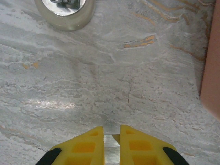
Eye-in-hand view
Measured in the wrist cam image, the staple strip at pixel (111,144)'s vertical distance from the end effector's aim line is thirteen millimetres down.
